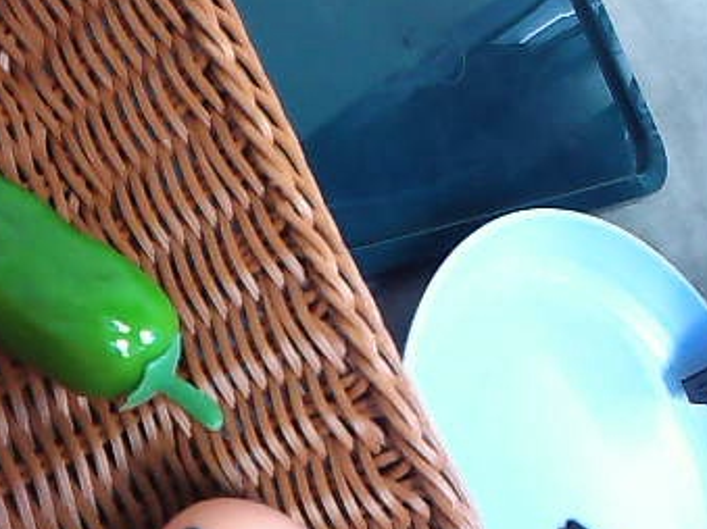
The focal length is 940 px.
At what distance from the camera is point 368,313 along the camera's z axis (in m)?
0.23

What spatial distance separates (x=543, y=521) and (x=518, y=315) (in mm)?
77

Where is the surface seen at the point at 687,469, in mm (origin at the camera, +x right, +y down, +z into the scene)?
(137, 85, 381)

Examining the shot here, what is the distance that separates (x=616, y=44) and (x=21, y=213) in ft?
1.10

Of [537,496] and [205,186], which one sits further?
[537,496]

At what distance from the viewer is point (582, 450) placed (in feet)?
1.15

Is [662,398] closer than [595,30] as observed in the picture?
Yes

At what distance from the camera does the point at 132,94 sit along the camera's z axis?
9.85 inches

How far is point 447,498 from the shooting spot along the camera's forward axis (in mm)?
226

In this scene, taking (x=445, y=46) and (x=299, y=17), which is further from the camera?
(x=445, y=46)

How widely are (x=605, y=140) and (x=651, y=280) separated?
7.8 centimetres

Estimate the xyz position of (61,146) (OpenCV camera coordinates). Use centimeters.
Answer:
(-7.8, -3.1, 26.0)

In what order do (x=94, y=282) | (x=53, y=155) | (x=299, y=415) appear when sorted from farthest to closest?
(x=53, y=155) → (x=299, y=415) → (x=94, y=282)

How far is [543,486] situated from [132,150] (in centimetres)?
18.5

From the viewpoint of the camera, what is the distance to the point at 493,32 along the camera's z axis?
41.5 centimetres

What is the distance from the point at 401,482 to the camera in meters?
0.23

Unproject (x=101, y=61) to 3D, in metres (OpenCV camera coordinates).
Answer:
(-0.065, -0.053, 0.254)

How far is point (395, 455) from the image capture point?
9.07 inches

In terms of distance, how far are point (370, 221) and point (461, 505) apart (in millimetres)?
127

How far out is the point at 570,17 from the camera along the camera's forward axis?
45.6 centimetres

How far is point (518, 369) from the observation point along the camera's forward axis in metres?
0.34

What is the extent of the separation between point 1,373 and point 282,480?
0.240ft

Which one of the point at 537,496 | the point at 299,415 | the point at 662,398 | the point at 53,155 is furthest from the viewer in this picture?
the point at 662,398
